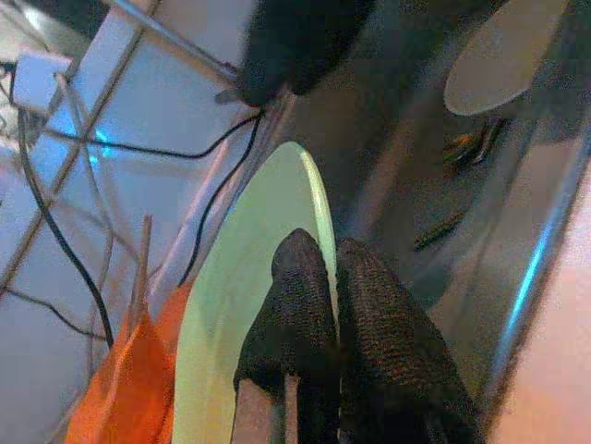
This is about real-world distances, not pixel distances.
est. distance point column 41, row 75 to point column 19, row 79 - 2cm
est. distance point column 391, row 183 to point column 259, row 140 - 19cm
est. distance point column 138, row 125 to point column 262, row 113 - 17cm
point column 391, row 183 distance from lens - 49cm
point column 41, row 75 camera depth - 42cm
larger camera distance point column 19, row 79 or point column 398, row 328 - point column 19, row 79
distance from camera to point column 262, row 113 - 53cm
